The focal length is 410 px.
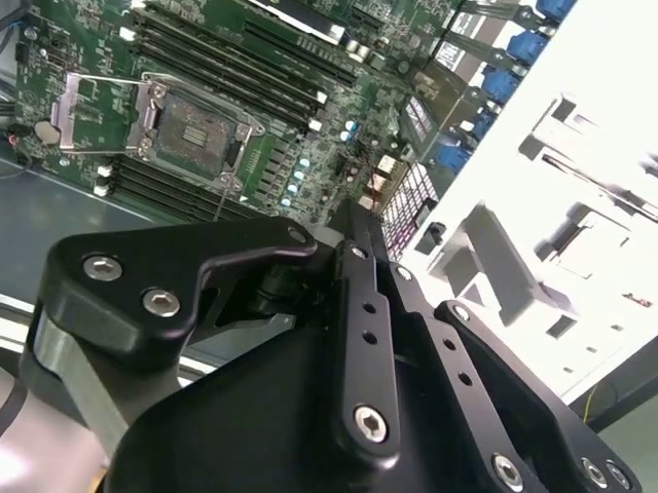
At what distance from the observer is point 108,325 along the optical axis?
0.218ft

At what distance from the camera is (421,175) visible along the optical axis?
0.281 metres

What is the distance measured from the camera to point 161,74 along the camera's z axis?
0.315 m

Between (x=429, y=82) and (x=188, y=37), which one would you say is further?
(x=188, y=37)

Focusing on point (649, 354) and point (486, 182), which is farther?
point (649, 354)

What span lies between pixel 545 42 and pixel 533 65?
0.025m

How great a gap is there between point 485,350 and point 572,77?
0.129m

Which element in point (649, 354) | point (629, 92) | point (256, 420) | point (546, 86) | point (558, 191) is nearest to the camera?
point (256, 420)

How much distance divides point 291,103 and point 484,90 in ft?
0.531

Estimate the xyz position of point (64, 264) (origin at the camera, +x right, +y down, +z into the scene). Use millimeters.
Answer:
(-45, 4, 70)

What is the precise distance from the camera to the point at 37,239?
0.380 metres

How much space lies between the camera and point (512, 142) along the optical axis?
18.2 centimetres

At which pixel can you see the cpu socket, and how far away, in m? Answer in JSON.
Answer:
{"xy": [196, 127], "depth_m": 0.333}

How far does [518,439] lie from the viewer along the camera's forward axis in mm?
93

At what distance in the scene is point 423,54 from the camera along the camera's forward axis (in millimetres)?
300

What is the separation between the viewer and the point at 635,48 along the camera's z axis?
1.005 ft

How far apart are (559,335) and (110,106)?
46.8 centimetres

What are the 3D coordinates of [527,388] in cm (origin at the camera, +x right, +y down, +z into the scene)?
(4.7, 3.4, 9.5)
